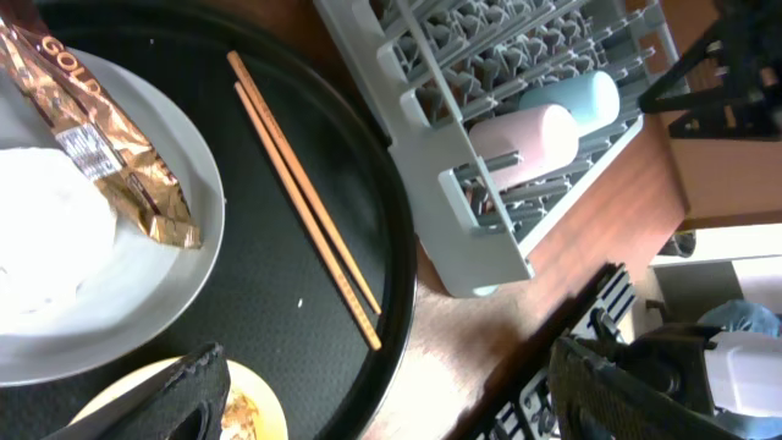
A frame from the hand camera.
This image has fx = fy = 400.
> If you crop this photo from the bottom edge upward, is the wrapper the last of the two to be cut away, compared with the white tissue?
Yes.
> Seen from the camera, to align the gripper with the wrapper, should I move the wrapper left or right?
Right.
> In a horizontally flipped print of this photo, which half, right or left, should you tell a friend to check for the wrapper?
Right.
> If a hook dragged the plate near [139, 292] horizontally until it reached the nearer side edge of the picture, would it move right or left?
Left.
